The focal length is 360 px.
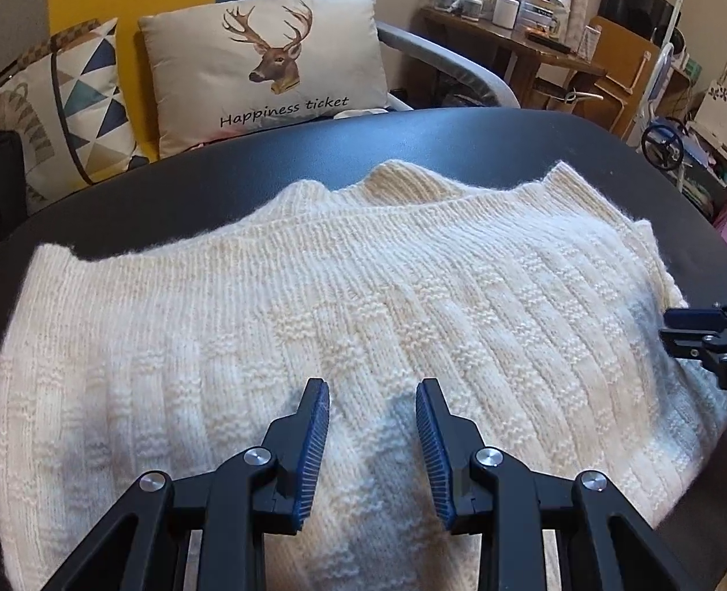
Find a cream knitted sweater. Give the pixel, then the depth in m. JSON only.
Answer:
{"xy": [318, 318], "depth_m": 0.152}

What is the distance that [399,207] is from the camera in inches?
8.79

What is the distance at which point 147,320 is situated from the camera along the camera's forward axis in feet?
0.483

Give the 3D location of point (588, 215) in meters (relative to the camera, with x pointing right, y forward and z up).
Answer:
(0.170, 0.227, 0.061)

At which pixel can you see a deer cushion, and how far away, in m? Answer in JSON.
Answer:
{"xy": [266, 70], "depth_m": 0.567}

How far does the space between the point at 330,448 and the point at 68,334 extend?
0.470 ft

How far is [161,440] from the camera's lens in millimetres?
109

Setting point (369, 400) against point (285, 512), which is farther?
point (369, 400)

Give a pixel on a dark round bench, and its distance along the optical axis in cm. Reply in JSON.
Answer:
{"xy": [520, 145], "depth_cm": 35.3}

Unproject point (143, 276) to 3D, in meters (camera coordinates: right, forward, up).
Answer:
(-0.120, 0.168, 0.011)

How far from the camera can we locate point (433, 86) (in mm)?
1141

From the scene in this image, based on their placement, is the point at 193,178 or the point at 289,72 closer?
the point at 193,178

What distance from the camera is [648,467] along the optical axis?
117mm

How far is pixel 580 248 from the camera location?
19.4cm

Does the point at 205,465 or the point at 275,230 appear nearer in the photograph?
the point at 205,465

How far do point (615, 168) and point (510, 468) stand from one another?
0.473 m

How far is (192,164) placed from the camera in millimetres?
278

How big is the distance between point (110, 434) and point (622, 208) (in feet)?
1.510

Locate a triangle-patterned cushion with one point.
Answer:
(70, 104)

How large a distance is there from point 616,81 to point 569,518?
7.143 feet

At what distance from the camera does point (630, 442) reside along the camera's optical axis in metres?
0.125
